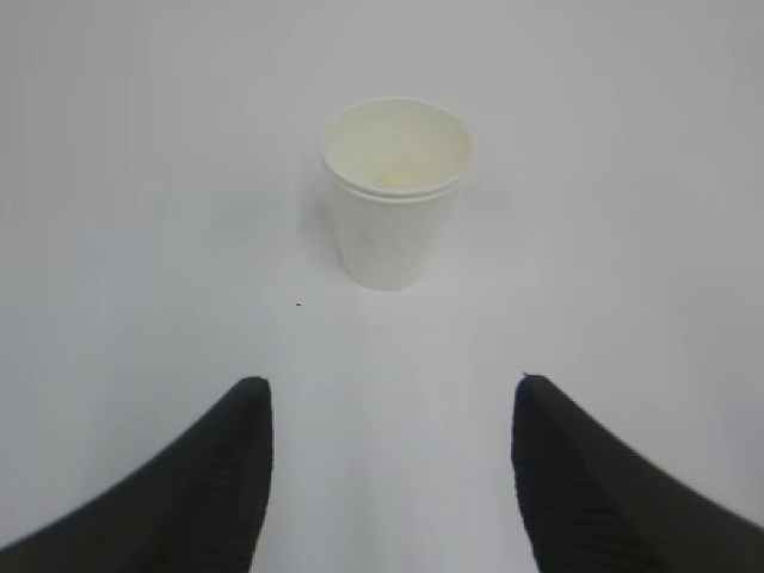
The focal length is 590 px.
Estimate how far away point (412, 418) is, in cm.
28.8
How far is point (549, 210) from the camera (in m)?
0.38
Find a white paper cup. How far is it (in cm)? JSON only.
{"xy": [396, 152], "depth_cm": 32.0}
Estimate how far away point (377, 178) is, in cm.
32.6
